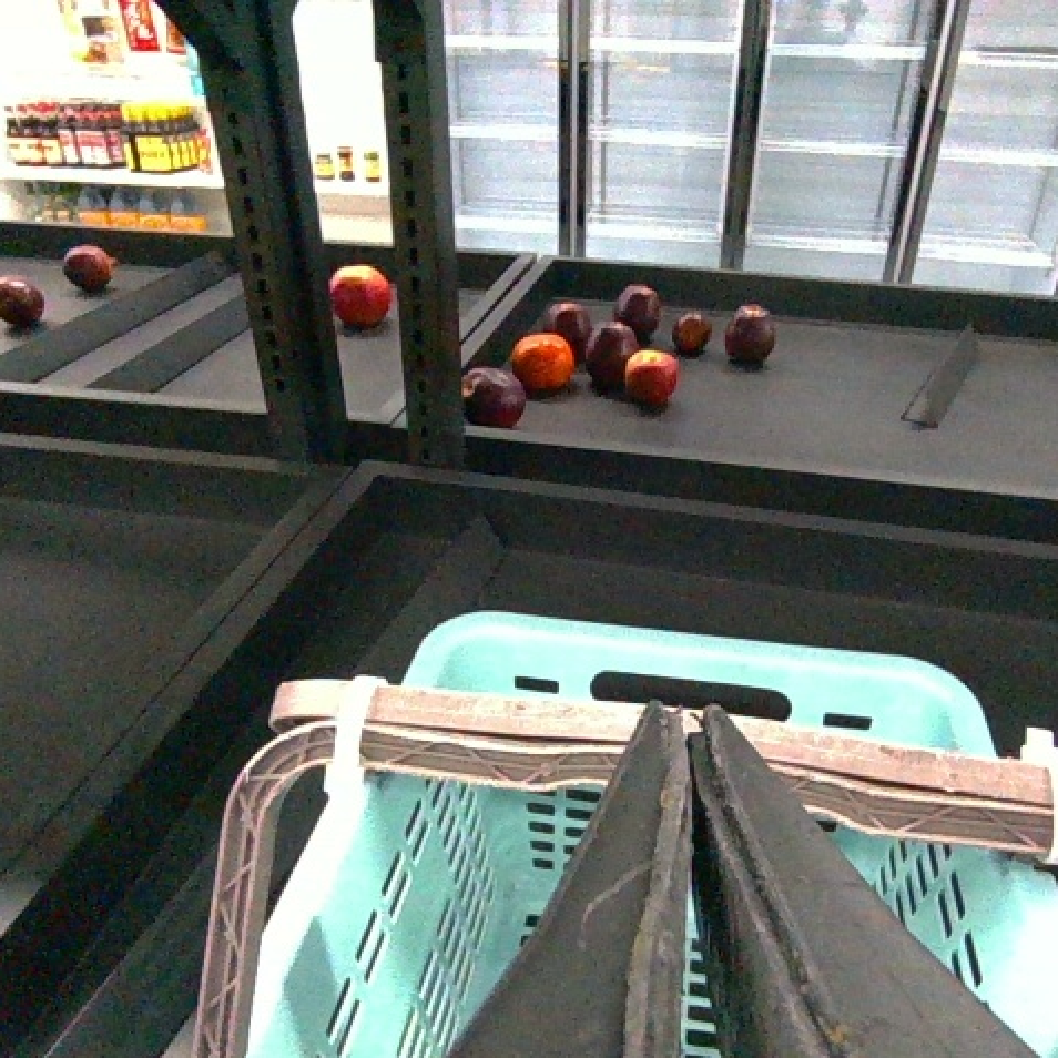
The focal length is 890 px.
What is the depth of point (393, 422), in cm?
97.9
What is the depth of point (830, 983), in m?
0.060
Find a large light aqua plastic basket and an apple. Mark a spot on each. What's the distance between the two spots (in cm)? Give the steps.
Large light aqua plastic basket: pixel (420, 886), depth ≈ 42.2 cm
Apple: pixel (653, 371), depth ≈ 122.1 cm
Offset in the image plane ≈ 43.1 cm
Depth offset = 122.1 - 42.2 = 79.9 cm
Distance = √(offset in the image plane² + depth offset²) = √(43.1² + 79.9²) = 90.8 cm
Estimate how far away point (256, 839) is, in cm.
27.2
